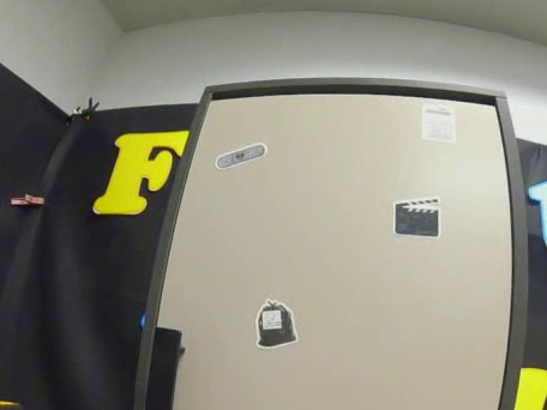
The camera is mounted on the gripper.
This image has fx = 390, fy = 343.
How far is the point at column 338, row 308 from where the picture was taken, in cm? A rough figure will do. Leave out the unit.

32

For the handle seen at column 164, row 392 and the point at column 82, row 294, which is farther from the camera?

point at column 82, row 294

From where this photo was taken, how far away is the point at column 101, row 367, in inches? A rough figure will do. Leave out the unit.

31

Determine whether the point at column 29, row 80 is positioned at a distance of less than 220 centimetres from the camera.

Yes

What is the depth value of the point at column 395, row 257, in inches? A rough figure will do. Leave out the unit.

13

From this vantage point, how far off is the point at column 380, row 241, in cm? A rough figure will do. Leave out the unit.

34

